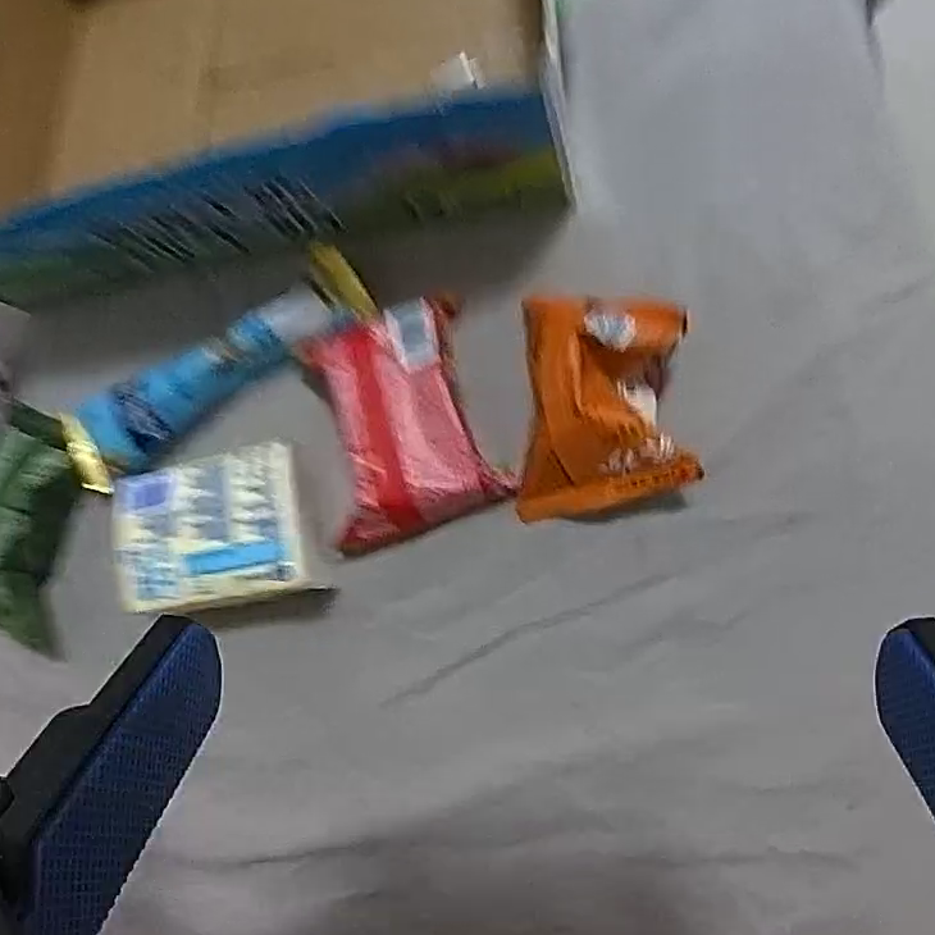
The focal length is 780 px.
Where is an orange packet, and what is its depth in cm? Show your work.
Location: (598, 406)
Opposite edges: (609, 301), (609, 512)
Span in the image = 512 - 301 = 211 px
Physical span ~ 9.4 cm
Depth = focal length * physical span / span in the image = 780 * 9.4 / 211 = 34.7 cm
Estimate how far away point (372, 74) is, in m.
0.416
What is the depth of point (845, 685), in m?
0.318
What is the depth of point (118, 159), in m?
0.424
